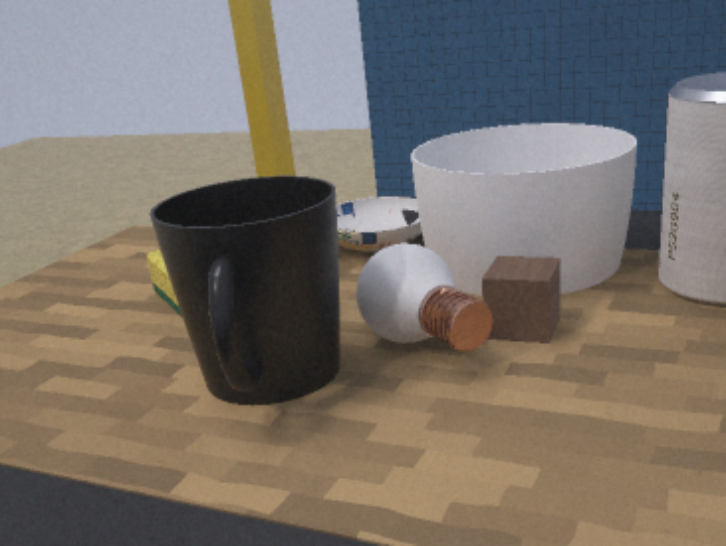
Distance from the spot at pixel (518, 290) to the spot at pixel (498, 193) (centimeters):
6.4
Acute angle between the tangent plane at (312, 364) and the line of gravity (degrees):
6
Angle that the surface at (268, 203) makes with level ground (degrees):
86
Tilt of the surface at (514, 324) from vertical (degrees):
0
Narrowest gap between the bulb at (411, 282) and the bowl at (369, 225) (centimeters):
9.6
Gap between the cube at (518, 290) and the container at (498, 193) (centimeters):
1.8
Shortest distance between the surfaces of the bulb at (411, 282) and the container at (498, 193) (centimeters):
3.6
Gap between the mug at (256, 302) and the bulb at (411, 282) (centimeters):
1.2
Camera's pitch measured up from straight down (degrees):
70
